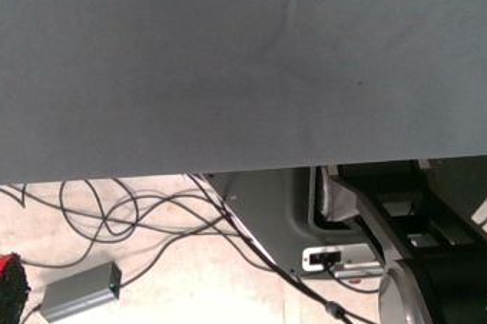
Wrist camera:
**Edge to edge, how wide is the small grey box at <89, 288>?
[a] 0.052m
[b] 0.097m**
b

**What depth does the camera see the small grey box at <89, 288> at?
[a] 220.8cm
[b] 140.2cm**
b

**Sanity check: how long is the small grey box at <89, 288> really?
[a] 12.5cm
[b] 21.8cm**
b

